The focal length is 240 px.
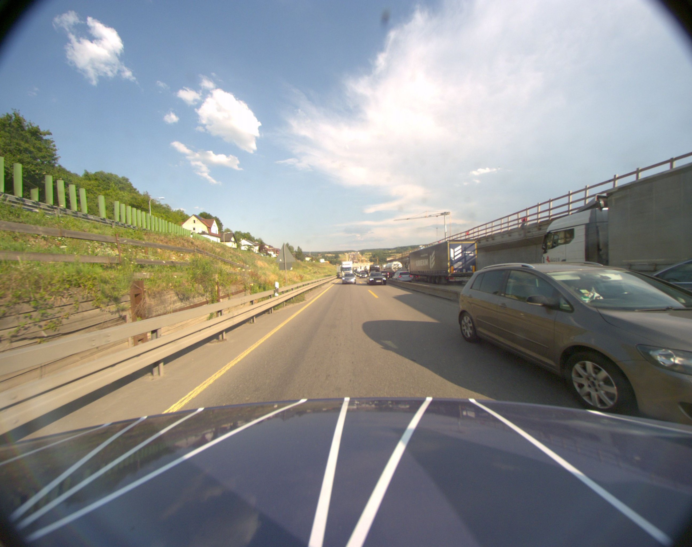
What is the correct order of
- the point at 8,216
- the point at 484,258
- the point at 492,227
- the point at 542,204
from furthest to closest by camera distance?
1. the point at 484,258
2. the point at 492,227
3. the point at 542,204
4. the point at 8,216

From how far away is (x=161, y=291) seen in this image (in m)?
6.32

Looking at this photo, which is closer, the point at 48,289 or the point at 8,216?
the point at 48,289

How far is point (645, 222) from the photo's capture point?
23.3 ft

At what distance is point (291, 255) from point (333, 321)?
6.38 m

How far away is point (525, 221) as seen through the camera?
20.7 meters

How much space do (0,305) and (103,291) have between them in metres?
1.32

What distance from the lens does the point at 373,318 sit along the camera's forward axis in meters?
8.53

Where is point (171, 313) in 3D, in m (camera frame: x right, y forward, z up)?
(-4.83, 6.67, -1.02)

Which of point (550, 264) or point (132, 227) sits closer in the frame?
point (550, 264)

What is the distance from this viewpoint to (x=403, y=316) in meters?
8.73

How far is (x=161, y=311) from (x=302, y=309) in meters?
5.74

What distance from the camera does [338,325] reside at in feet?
24.8

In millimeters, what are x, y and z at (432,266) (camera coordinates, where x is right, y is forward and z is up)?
(8912, 25427, 963)

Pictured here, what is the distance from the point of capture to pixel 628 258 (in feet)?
24.8

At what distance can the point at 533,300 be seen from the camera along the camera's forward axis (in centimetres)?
405

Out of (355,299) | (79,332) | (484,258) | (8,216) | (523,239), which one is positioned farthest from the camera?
(484,258)

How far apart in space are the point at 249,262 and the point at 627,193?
3028 centimetres

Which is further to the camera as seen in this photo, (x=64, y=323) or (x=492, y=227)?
(x=492, y=227)

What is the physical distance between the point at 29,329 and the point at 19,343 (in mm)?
222

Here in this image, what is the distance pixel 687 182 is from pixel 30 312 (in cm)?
1408

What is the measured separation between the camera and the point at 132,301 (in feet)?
17.9

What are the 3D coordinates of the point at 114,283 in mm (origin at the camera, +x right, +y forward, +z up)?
(-4759, 4966, -148)
